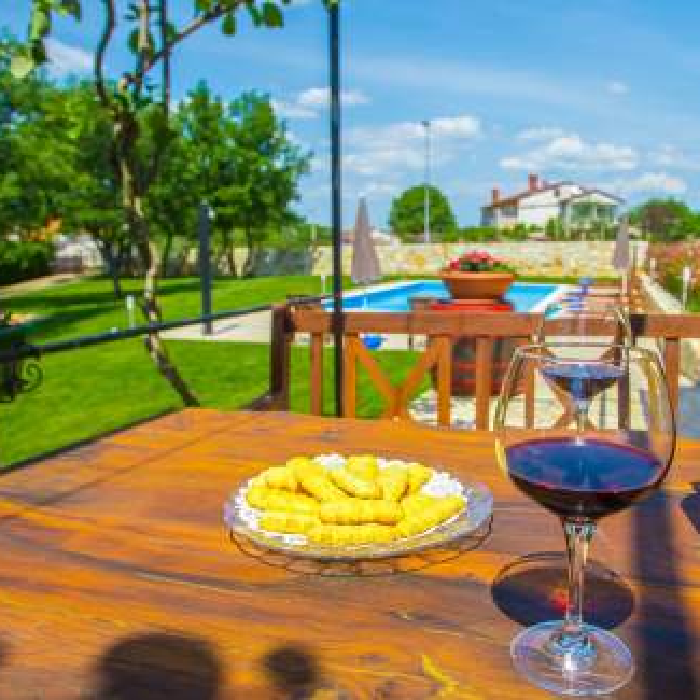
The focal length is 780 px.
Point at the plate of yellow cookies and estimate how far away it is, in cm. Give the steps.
Location: (354, 507)
Edge pixels: (227, 509), (490, 507)
Apparent span = √((490 - 227)² + (509 - 507)²) = 263 px
Real span ≈ 22.0 cm
Distance from the camera = focal length · real span / apparent span = 780 · 22.0 / 263 = 65.2 cm
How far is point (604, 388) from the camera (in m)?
0.547
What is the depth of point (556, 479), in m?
0.490
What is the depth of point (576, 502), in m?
0.486
